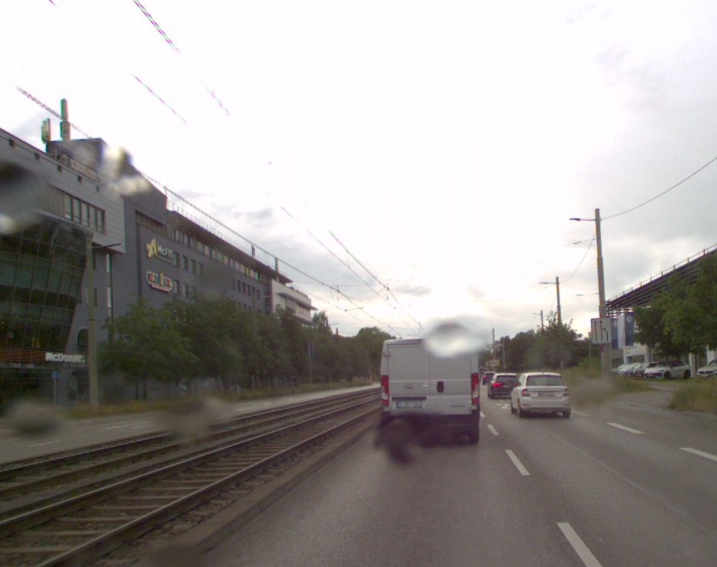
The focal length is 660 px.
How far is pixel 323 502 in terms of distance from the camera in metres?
7.62

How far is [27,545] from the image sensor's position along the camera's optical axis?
6422mm

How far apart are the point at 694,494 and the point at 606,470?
6.44ft

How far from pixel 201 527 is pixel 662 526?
433 cm

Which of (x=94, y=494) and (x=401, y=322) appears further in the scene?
(x=401, y=322)

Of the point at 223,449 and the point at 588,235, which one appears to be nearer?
the point at 223,449

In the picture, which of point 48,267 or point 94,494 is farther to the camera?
point 48,267

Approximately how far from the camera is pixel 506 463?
399 inches

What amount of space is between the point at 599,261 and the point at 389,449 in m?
31.5

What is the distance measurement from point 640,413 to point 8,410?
1931 inches

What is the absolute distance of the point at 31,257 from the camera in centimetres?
5461

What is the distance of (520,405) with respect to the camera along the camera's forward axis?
19.8 m

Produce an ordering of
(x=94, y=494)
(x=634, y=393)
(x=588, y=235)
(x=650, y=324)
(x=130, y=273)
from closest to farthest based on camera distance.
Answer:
(x=94, y=494) → (x=634, y=393) → (x=588, y=235) → (x=650, y=324) → (x=130, y=273)

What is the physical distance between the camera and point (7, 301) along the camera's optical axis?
53.1 metres

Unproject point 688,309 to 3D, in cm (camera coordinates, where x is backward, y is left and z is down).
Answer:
(-2096, -1114, 87)

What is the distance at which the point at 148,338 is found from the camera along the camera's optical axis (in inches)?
1956

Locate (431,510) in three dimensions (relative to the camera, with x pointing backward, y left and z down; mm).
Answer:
(-6930, -822, 2462)

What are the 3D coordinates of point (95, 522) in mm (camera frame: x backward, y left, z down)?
(-7437, 2878, 2650)

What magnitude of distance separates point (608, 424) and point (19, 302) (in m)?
49.2

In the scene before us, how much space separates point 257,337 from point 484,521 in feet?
204

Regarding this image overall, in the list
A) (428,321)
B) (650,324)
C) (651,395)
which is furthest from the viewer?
(650,324)

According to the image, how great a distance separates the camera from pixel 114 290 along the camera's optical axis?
7011 centimetres

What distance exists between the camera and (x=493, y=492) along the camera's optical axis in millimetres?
7719
